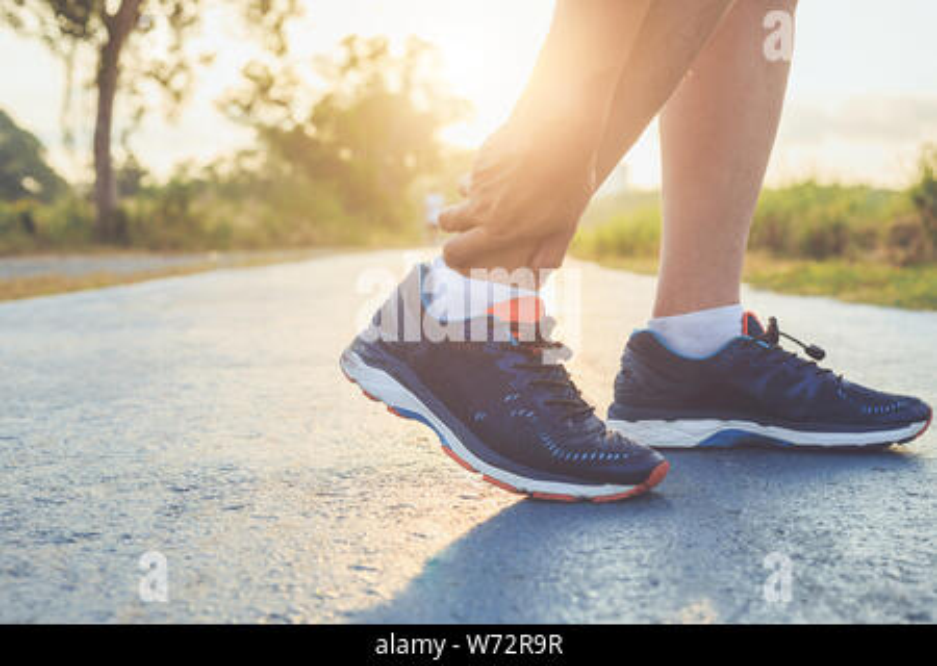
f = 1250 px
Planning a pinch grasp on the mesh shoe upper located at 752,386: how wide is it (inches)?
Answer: Roughly 3.5 inches.
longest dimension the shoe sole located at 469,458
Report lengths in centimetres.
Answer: close to 26.4 centimetres
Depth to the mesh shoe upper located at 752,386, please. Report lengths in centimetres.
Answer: Somewhere near 109.8 centimetres.
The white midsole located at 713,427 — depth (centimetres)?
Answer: The depth is 109.9 centimetres.
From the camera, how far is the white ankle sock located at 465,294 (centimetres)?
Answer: 101.4 centimetres, roughly.
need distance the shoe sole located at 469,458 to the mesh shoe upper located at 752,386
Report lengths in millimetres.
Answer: About 284 millimetres apart.
